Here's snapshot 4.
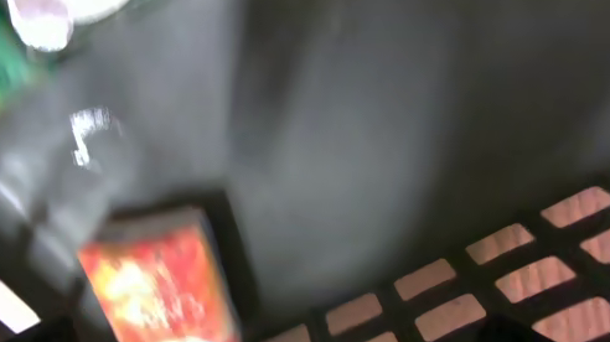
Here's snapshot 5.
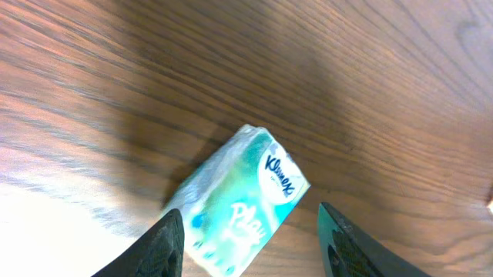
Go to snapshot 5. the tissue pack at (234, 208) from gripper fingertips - 3.0 centimeters
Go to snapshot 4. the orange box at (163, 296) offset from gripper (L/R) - left by 4.5 centimeters
